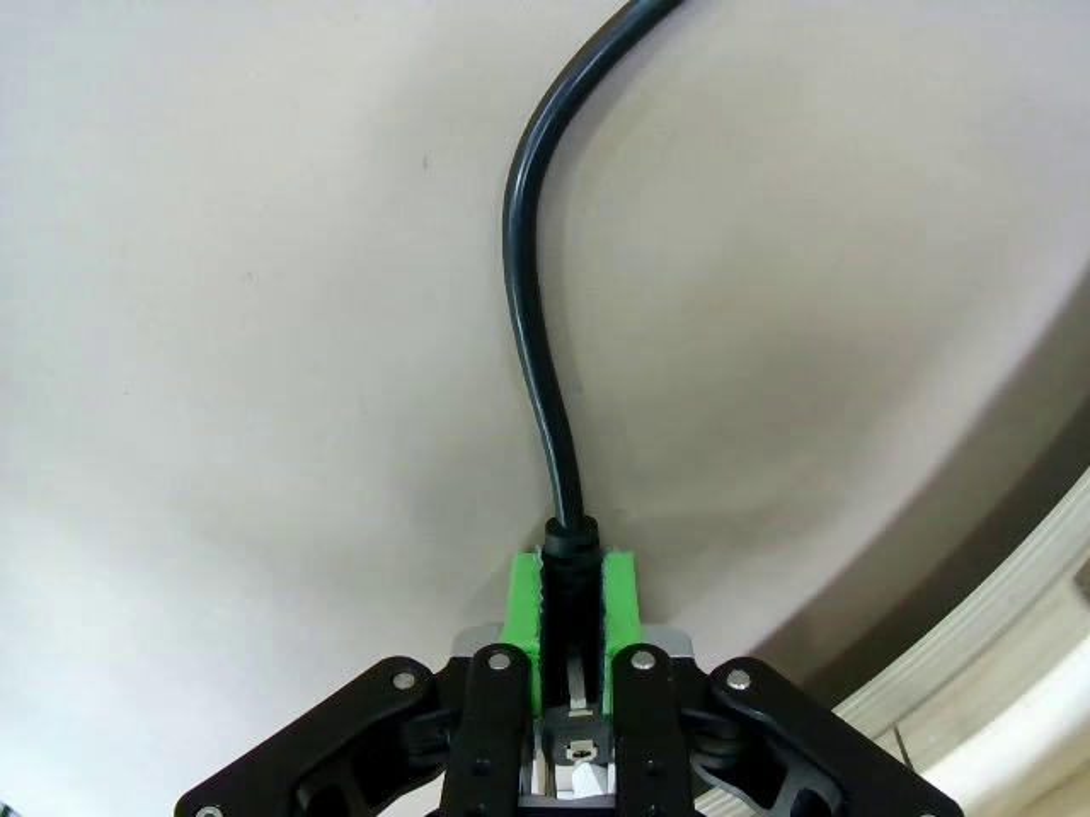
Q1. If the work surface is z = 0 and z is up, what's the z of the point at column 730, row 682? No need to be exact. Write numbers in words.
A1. six centimetres

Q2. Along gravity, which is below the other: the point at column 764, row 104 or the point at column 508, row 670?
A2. the point at column 764, row 104

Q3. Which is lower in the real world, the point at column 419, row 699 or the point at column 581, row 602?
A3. the point at column 581, row 602

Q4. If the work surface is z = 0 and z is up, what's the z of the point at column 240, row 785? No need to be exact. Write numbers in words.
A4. eight centimetres

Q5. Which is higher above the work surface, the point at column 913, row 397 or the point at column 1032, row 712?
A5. the point at column 1032, row 712

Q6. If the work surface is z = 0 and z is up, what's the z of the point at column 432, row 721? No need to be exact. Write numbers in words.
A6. six centimetres

